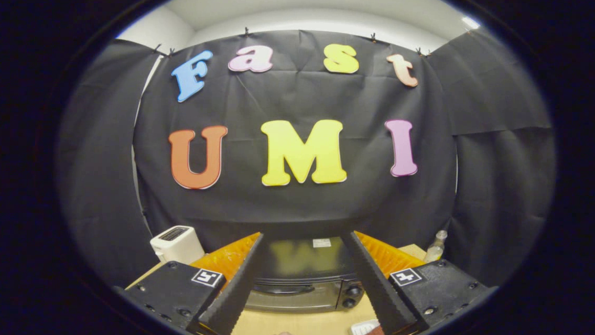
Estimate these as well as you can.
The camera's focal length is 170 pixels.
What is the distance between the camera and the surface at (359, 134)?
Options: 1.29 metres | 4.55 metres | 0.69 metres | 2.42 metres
0.69 metres
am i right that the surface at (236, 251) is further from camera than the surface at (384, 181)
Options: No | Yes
No
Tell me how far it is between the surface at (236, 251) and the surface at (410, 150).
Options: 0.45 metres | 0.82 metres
0.82 metres
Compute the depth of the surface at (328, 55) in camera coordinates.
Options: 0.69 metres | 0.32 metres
0.69 metres
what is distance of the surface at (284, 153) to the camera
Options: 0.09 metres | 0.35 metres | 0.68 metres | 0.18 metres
0.68 metres
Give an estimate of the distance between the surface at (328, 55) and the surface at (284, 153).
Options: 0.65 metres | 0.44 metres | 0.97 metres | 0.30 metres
0.65 metres
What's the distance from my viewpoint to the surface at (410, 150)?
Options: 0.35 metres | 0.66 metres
0.66 metres
